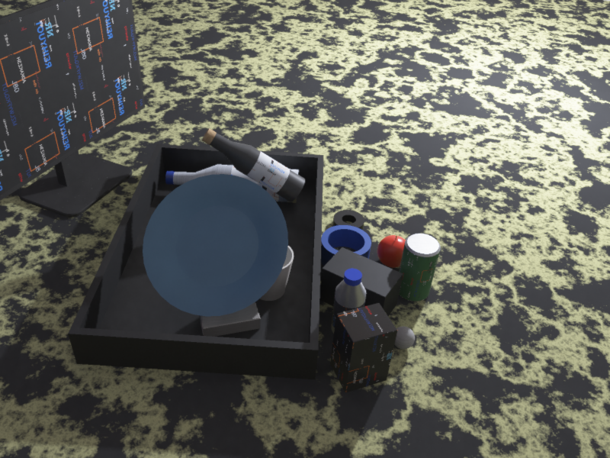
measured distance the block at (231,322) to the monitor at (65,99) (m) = 0.63
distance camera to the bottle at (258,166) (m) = 1.24
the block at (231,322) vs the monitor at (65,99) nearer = block
